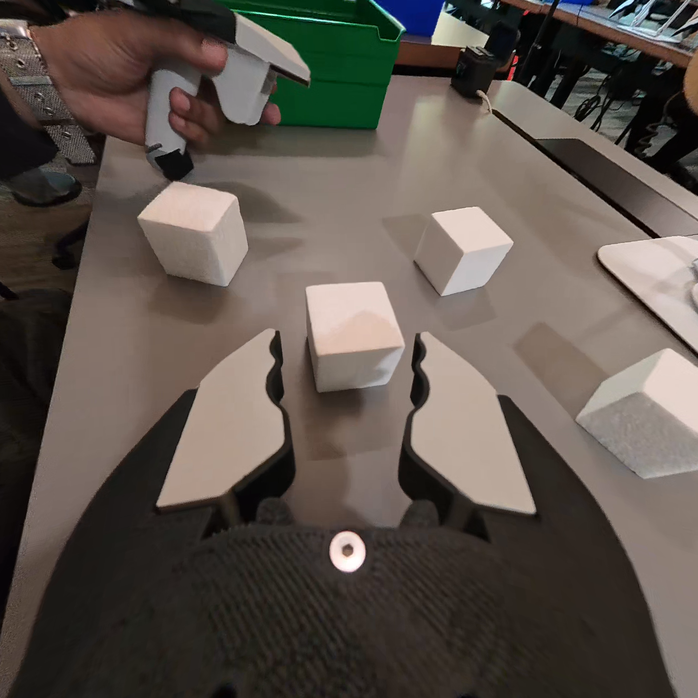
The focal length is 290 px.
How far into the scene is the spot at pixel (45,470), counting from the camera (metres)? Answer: The depth is 0.150m.
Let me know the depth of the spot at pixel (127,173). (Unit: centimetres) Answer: Estimated at 29.6cm.
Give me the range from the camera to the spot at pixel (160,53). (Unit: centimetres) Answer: Somewhere near 20.7cm.
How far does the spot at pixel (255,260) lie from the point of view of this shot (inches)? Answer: Approximately 9.9in.
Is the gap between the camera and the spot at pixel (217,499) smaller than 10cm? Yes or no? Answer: Yes
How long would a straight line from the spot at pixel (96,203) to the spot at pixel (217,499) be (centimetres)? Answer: I'd say 33.0cm.
